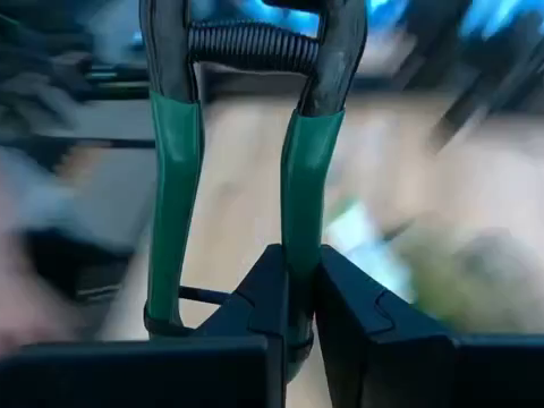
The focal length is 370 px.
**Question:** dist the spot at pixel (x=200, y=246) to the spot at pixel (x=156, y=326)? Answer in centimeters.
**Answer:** 39.6 centimeters

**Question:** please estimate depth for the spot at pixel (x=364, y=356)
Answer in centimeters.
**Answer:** 6.8 centimeters

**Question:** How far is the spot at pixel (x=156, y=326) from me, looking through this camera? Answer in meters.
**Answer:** 0.101 meters

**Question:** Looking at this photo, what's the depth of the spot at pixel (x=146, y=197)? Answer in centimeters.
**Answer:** 56.4 centimeters

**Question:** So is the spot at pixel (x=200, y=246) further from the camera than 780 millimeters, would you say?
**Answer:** nope

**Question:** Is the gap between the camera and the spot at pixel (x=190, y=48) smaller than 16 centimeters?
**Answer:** yep

